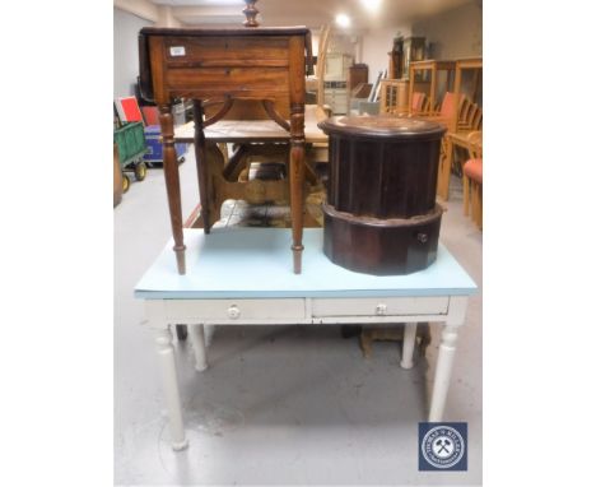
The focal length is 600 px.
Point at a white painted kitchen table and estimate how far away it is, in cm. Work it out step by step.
Pixel: (293, 298)
Endpoints: (135, 296), (466, 304)
Size in the image = sqrt((466 - 135)**2 + (304 - 296)**2) = 331 px
Actual size ~ 103.1 cm
Distance from the camera = focal length * actual size / size in the image = 600 * 103.1 / 331 = 186.9 cm
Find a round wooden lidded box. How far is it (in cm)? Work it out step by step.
Pixel: (382, 194)
Endpoints: (382, 116), (382, 274)
Size in the image = 274 - 116 = 158 px
Actual size ~ 48.8 cm
Distance from the camera = focal length * actual size / size in the image = 600 * 48.8 / 158 = 185.3 cm
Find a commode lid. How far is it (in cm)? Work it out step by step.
Pixel: (382, 126)
Endpoints: (319, 124), (446, 130)
Size in the image = sqrt((446 - 319)**2 + (130 - 124)**2) = 127 px
Actual size ~ 38.9 cm
Distance from the camera = focal length * actual size / size in the image = 600 * 38.9 / 127 = 183.8 cm
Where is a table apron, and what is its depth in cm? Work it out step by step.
Pixel: (301, 311)
Endpoints: (148, 311), (456, 309)
Size in the image = sqrt((456 - 148)**2 + (311 - 309)**2) = 308 px
Actual size ~ 95.7 cm
Distance from the camera = focal length * actual size / size in the image = 600 * 95.7 / 308 = 186.4 cm
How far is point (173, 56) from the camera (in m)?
1.74
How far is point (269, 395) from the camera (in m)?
2.40
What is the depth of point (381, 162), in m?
1.81
